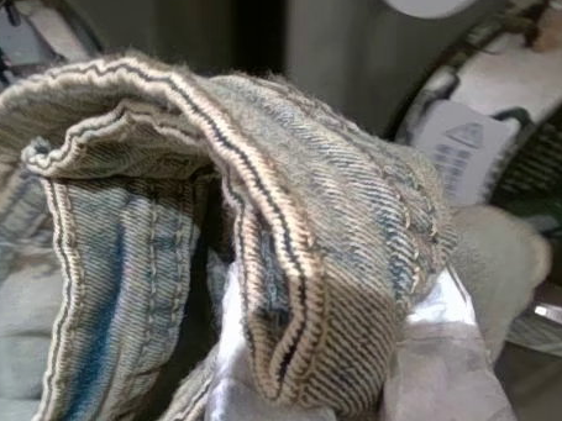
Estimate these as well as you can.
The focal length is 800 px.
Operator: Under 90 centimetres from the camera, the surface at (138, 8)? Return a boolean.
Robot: true
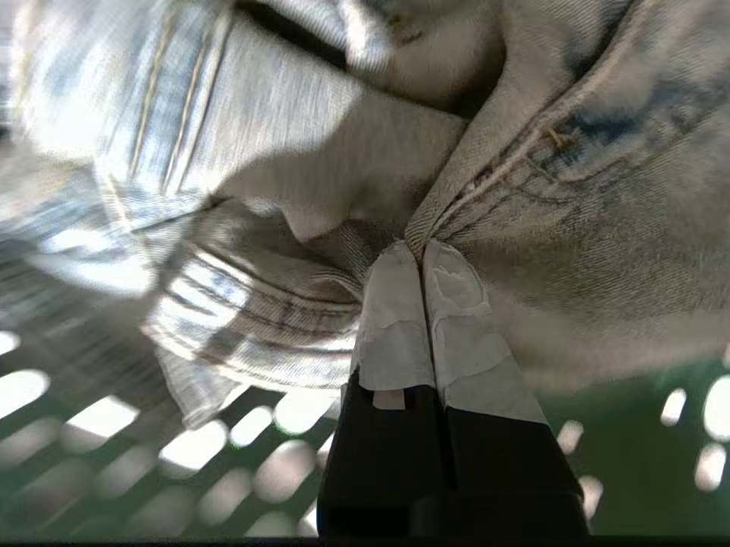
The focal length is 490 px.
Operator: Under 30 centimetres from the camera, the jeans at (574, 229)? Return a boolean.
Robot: true
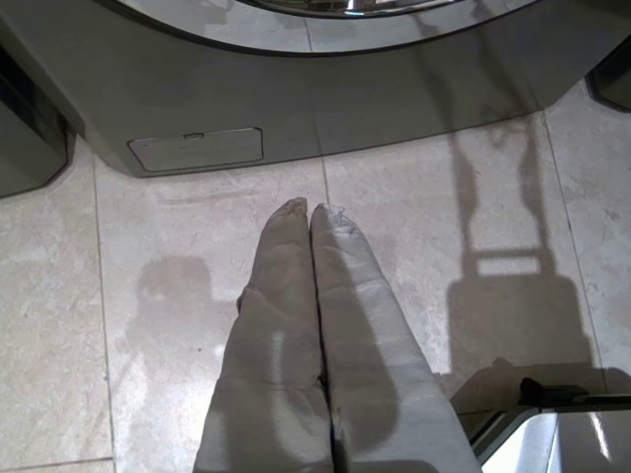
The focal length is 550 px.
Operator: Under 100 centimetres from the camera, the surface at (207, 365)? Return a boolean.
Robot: true
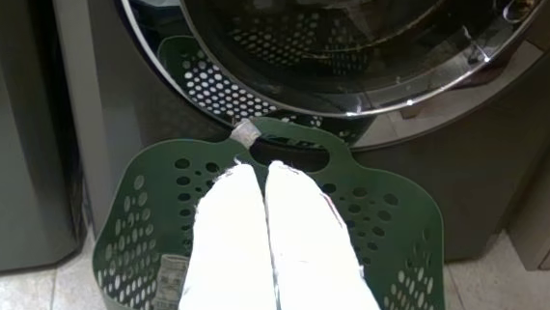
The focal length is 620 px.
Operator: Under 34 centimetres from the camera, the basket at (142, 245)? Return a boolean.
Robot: false
